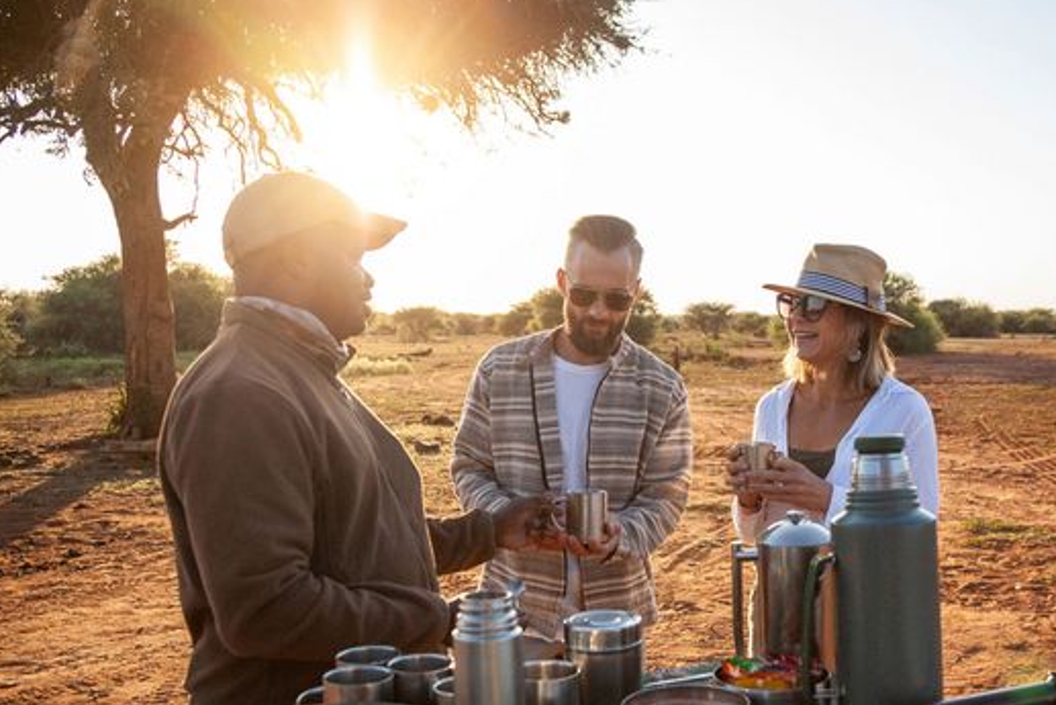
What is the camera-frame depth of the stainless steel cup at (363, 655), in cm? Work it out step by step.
Edge pixels: (335, 654), (400, 654)
Physical size across the view ≈ 11.4 cm
Apparent size = 400 − 335 = 65 px
Focal length ≈ 1060 px
Depth = focal length × physical size ÷ apparent size = 1060 × 11.4 ÷ 65 = 185.9 cm
